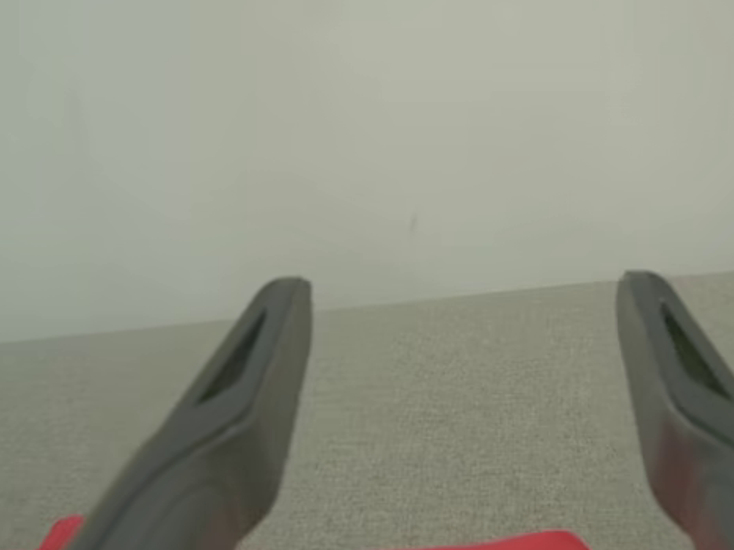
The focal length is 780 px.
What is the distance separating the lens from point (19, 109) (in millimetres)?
698

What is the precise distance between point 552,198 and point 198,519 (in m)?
0.571

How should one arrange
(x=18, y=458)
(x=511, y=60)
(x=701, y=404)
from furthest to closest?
(x=511, y=60) → (x=18, y=458) → (x=701, y=404)

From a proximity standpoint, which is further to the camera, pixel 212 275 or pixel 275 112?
pixel 212 275

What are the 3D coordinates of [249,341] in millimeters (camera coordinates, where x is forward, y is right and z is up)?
(99, -14, -8)

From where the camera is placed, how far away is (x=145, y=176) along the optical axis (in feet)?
2.281

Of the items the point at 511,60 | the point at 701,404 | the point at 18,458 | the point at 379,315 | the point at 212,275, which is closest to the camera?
the point at 701,404

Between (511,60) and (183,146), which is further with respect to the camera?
(183,146)

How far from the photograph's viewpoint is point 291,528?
32.2 cm

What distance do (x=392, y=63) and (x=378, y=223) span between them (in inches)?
5.40

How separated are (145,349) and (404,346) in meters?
0.173

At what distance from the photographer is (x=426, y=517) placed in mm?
308

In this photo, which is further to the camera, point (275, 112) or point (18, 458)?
point (275, 112)

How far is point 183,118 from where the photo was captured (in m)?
0.664

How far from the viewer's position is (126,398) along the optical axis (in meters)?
0.457

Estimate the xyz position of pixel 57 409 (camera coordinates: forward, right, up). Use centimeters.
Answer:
(46.1, -16.8, -7.3)

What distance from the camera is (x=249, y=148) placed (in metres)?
0.661

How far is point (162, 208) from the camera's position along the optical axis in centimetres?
70.4

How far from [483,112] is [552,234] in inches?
4.65

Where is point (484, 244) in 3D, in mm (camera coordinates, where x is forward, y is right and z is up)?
(648, 100, 26)

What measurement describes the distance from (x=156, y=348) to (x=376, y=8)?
0.965ft

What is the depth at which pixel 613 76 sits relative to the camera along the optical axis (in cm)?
56.5

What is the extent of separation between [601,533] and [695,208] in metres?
0.388
